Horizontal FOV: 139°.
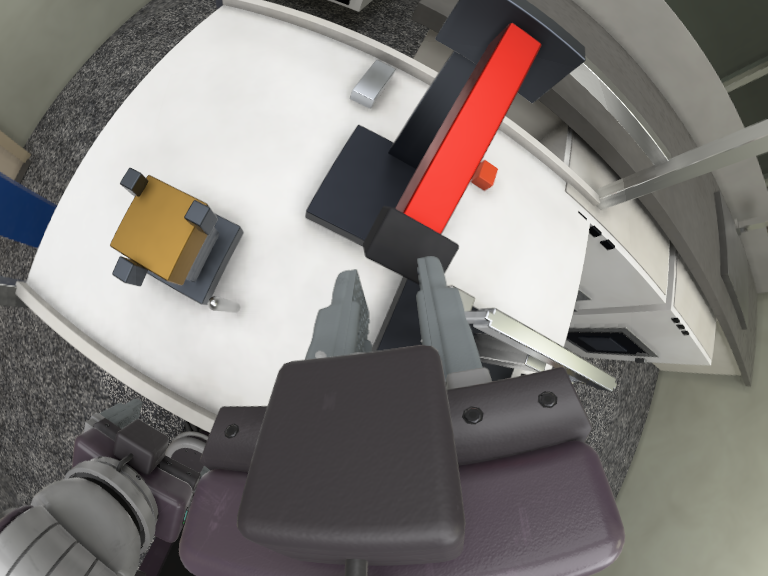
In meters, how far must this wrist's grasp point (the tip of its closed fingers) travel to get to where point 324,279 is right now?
0.273

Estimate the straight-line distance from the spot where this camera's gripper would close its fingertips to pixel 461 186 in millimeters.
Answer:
71

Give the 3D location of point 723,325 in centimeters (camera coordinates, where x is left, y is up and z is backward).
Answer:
(-150.4, -16.6, -80.5)

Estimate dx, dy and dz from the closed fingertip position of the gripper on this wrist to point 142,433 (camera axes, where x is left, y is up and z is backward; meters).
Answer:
(0.177, -0.105, -0.004)

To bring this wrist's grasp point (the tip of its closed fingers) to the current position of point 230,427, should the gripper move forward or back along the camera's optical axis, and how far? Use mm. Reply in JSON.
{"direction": "back", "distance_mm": 87}

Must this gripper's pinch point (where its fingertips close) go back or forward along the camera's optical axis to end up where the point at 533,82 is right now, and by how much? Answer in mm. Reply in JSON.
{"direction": "forward", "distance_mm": 40}

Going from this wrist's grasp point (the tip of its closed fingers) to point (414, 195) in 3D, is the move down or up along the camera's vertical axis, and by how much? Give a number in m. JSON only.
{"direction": "up", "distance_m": 0.051}

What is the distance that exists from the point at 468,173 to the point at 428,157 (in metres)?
0.028

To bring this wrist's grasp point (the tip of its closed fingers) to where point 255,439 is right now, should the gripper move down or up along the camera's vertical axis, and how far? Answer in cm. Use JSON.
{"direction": "down", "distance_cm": 3.8}

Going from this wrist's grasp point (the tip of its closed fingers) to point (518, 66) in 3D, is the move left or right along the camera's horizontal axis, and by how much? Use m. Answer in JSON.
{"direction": "right", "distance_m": 0.080}

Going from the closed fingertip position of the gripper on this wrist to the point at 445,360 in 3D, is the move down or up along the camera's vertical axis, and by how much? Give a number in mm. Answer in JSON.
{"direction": "down", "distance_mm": 22}

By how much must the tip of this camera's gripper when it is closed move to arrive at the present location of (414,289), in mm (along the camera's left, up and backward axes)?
(-37, -3, -262)

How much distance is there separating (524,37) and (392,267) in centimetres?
17.5

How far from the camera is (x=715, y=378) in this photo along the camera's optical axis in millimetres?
1380

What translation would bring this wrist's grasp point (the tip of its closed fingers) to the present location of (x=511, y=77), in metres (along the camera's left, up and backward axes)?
(-0.074, 0.128, 0.006)

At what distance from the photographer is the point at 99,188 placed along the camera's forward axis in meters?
0.329

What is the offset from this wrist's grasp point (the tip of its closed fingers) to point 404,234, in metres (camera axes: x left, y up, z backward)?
(-0.007, 0.027, -0.004)

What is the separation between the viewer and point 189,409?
32.8cm

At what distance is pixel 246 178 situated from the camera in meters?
0.399
